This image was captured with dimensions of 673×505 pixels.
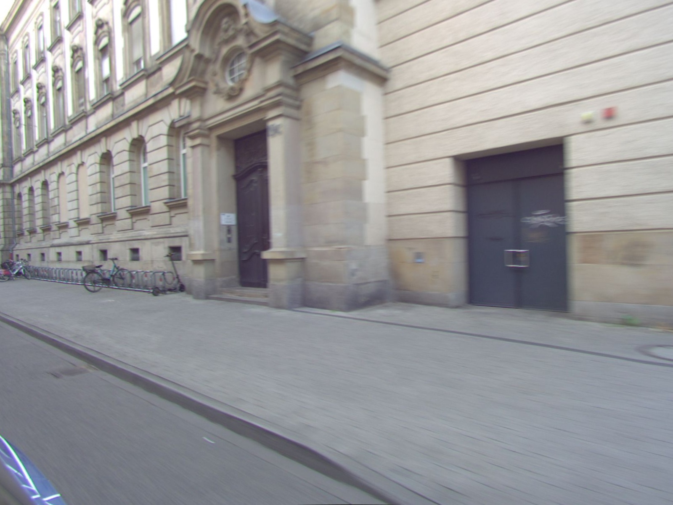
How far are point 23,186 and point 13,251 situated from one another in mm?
5039

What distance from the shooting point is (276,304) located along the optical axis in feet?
30.4

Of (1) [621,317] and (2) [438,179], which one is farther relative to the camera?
(2) [438,179]

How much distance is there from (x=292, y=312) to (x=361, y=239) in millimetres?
2098

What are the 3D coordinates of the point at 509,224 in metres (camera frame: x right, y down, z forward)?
(3.49, -0.54, 8.37)

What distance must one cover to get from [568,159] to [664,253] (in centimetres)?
203

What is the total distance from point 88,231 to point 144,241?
7.01 metres

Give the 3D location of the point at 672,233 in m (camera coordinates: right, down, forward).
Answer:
(4.98, -0.28, 6.04)

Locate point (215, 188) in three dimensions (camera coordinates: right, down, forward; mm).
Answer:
(-3257, -1679, 11415)

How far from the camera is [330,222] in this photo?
349 inches

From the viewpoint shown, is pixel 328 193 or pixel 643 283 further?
pixel 328 193

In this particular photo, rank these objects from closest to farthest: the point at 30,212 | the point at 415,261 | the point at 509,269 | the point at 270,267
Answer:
the point at 509,269, the point at 415,261, the point at 270,267, the point at 30,212

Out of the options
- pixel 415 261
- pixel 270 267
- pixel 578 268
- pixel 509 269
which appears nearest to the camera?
pixel 578 268

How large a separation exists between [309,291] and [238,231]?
365cm

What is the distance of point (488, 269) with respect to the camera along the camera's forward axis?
8.73m

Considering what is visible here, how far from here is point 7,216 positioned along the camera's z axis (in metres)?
31.6

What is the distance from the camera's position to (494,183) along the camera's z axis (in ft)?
27.9

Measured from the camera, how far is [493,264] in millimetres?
8643

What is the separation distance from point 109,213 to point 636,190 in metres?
20.5

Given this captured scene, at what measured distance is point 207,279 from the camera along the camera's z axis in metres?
11.5

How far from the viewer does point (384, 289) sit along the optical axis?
9439 millimetres

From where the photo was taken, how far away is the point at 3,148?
31675 mm
